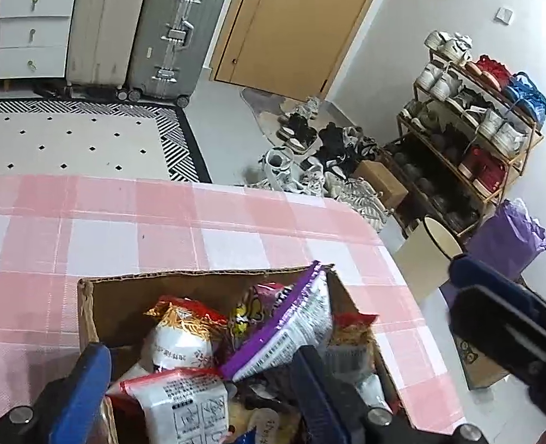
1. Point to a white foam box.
I can't spot any white foam box.
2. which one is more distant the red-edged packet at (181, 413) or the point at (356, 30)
the point at (356, 30)
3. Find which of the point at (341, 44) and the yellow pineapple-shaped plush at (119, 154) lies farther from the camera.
I can't see the yellow pineapple-shaped plush here.
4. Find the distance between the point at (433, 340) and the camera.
0.51 m
